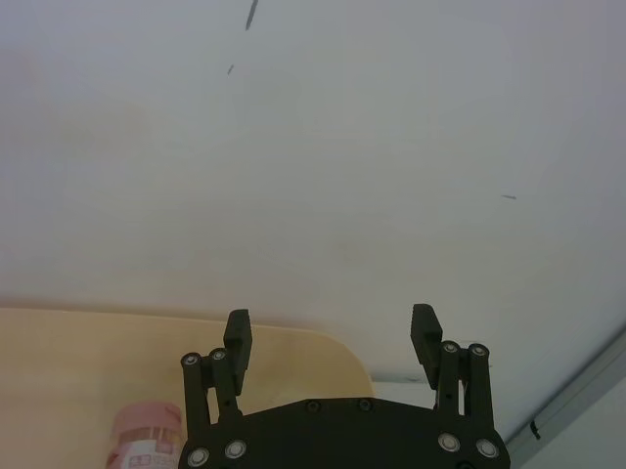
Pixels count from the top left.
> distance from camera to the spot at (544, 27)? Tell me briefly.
It's about 21.2 centimeters away.
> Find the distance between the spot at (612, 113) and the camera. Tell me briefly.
Looks like 24.7 centimeters.
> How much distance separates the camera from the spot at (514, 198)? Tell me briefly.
28.0 centimeters, roughly.
